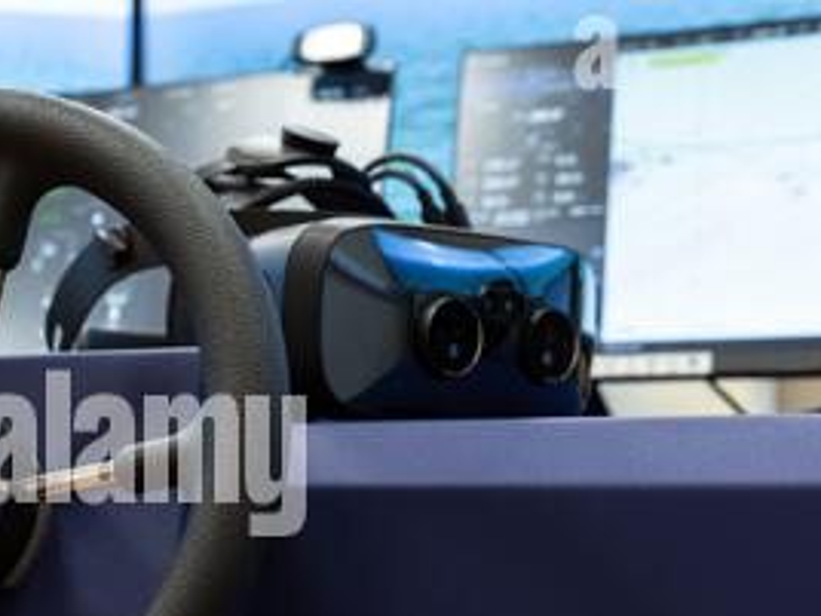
Query: Depth estimate for the cable at [433, 176], please. Answer in m.
Result: ~1.59 m
Query: Tell me the actual length of the vr headset. Answer in m.
Result: ~0.25 m
